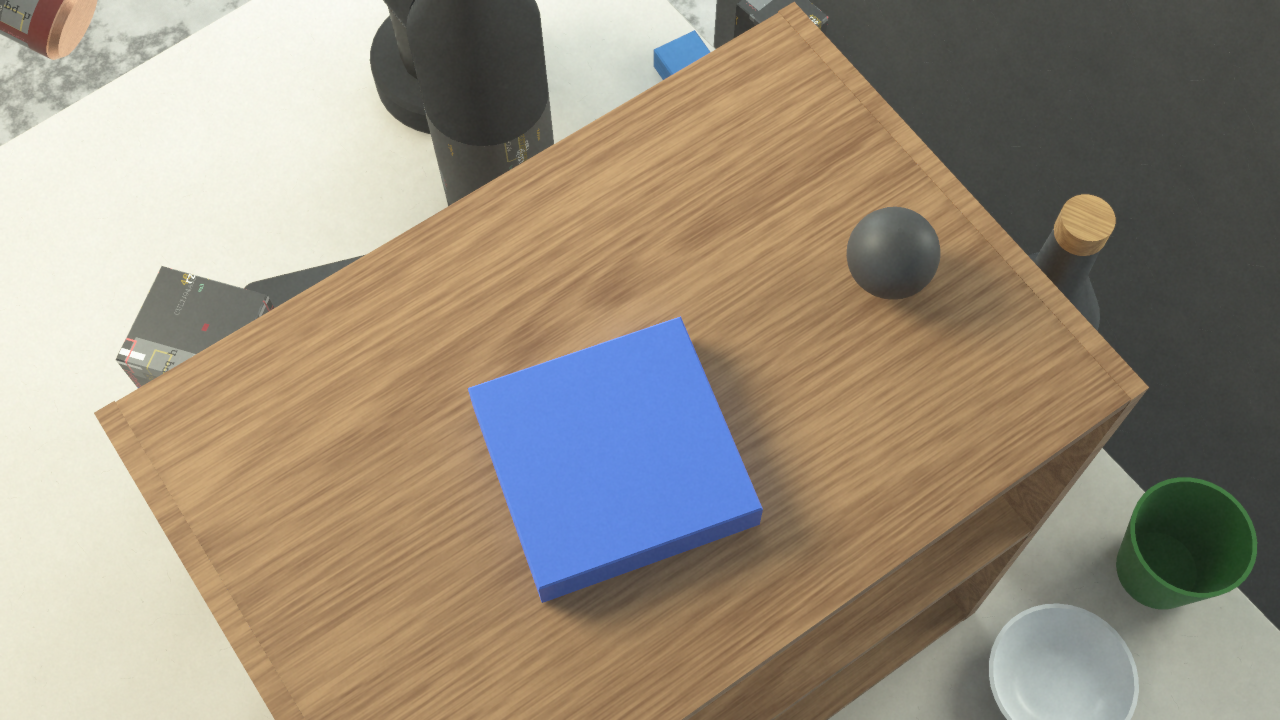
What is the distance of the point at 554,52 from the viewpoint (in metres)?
1.239

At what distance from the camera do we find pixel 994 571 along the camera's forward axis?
936mm

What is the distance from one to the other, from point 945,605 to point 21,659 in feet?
2.110

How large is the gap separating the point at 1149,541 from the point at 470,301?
1.938 ft

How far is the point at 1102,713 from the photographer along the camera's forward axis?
1.001m

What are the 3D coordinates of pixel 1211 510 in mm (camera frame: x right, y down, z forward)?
(390, 103, 1013)

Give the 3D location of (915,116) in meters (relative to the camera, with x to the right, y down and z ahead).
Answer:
(0.292, -0.258, 1.571)

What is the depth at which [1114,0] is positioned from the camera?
1.202 metres

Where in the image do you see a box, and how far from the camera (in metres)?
(614, 458), 0.642 metres

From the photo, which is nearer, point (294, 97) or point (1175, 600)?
point (1175, 600)

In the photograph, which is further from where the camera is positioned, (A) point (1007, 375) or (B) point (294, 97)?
(B) point (294, 97)

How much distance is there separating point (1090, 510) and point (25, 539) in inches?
30.21

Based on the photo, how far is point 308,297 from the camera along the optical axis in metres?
0.700

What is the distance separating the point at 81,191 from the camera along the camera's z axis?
1.186m

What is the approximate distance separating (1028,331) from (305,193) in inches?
26.66

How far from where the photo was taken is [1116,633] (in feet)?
3.301

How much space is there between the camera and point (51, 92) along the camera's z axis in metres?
2.329

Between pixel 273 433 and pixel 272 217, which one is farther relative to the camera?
pixel 272 217

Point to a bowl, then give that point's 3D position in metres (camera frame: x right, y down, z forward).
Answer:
(1062,667), at (0.291, 0.211, 1.019)
